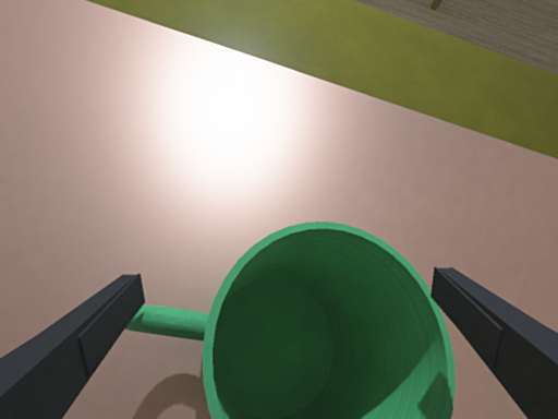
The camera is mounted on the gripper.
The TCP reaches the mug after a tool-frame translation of 2.4 centimetres right, 8.4 centimetres down and 8.1 centimetres forward.
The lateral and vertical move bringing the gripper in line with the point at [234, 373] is 3.1 centimetres left and 9.4 centimetres down.
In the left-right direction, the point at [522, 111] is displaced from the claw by 29.5 centimetres right.
